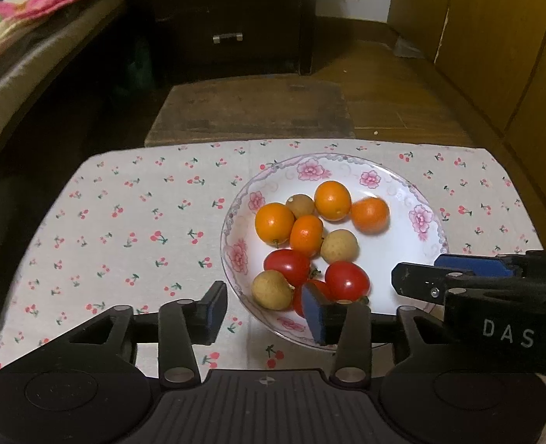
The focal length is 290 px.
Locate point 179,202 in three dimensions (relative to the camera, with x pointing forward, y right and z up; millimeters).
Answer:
(290, -97, 20)

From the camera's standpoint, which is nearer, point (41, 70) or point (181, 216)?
point (181, 216)

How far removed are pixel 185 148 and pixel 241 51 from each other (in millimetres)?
675

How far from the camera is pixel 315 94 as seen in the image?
40.7 cm

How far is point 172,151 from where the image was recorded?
1.095ft

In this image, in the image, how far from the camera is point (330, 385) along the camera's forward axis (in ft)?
0.19

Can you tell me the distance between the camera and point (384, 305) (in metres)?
0.21

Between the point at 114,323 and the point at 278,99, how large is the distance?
1.267 ft

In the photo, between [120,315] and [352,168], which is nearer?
[120,315]

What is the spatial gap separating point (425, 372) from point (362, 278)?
0.484ft

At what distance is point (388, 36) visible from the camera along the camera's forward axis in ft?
3.59

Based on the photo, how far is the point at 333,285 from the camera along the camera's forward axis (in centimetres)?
20.1

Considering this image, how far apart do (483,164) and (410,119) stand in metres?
0.56

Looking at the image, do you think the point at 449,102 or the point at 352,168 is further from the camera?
the point at 449,102

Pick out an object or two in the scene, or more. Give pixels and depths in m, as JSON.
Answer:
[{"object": "plate", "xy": [425, 209], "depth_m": 0.236}, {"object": "brown longan", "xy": [272, 289], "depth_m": 0.189}]

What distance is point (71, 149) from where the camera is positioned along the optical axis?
0.42m

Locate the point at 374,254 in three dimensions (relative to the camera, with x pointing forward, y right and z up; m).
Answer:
(0.240, 0.088, -0.028)

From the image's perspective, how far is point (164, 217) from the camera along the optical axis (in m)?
0.28
